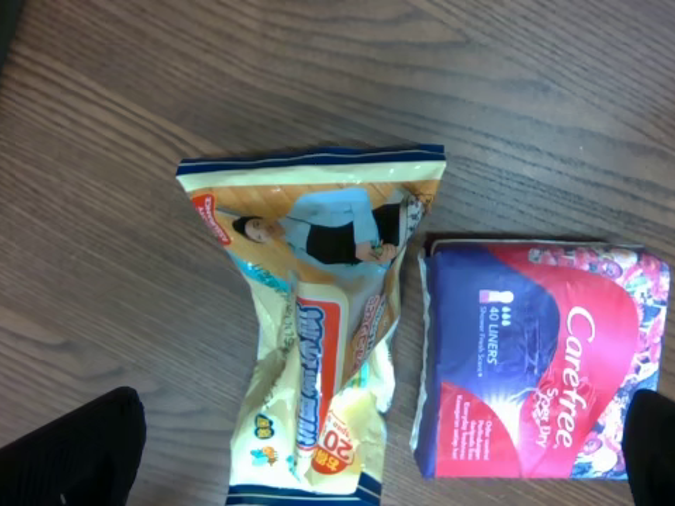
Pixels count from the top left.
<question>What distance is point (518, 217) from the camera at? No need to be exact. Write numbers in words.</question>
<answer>twenty-seven centimetres</answer>
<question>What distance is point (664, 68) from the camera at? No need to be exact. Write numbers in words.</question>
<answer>twenty-four centimetres</answer>
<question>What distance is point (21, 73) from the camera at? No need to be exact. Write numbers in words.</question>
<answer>twenty-nine centimetres</answer>
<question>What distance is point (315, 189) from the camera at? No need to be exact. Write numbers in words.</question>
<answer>twenty-two centimetres</answer>
